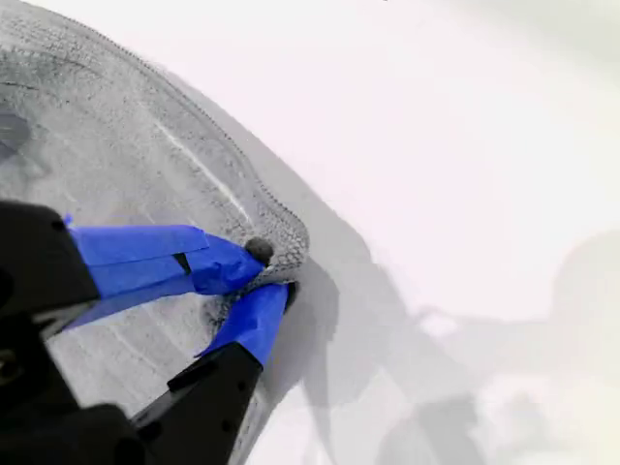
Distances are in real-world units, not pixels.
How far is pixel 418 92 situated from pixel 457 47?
2.0 cm

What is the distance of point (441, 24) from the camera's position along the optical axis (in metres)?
0.162

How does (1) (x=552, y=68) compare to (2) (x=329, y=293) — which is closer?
(1) (x=552, y=68)

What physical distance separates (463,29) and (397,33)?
0.080 feet

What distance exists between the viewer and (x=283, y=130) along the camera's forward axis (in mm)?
191

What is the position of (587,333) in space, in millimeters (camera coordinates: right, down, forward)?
(91, 34, 145)

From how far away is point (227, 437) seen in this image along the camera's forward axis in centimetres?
8.5

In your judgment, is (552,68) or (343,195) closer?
(552,68)

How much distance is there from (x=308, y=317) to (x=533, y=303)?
0.088 metres

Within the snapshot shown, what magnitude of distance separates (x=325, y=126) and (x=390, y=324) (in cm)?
8.5

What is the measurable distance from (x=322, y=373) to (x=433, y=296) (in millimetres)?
61

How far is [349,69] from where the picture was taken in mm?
178

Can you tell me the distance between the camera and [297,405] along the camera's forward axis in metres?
0.198

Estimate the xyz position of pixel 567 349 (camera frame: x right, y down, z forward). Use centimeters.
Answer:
(8.5, 3.9, 14.8)

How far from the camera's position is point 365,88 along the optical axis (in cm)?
17.5

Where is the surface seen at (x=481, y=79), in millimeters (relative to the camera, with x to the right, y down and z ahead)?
(60, -54, 156)

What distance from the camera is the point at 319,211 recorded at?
0.185 m

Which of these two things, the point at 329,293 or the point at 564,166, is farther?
the point at 329,293

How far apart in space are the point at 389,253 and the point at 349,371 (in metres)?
0.054

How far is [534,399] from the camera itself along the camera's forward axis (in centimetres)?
15.3

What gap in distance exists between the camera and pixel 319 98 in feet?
0.603
